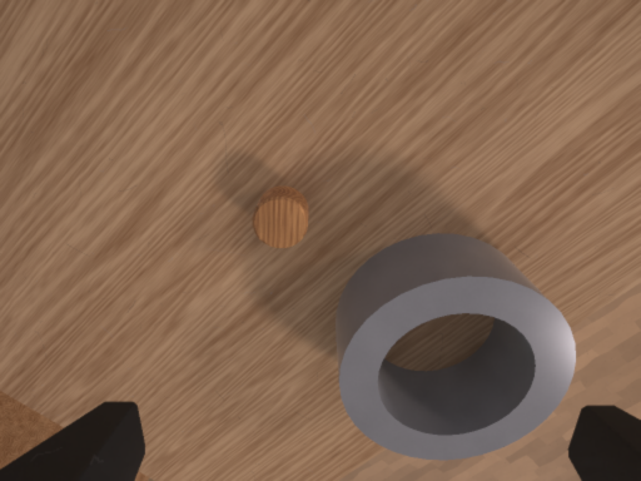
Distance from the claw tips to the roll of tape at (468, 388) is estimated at 16.9 cm.
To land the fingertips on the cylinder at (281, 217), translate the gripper 2.7 cm to the left, 1.1 cm up and 11.4 cm forward.
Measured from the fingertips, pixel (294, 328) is 15.4 cm away.
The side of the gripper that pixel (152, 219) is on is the left.
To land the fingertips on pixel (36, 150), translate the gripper 14.8 cm to the left, 4.0 cm up and 13.3 cm forward.
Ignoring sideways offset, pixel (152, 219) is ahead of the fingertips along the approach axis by 13.4 cm.
